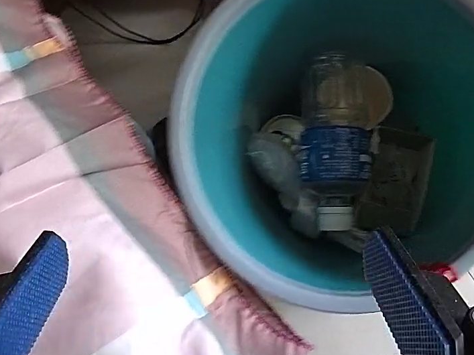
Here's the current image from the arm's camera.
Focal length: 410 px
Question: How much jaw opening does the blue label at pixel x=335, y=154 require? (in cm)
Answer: The blue label at pixel x=335, y=154: about 6.1cm.

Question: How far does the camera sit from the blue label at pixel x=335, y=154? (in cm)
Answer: Roughly 33.6cm.

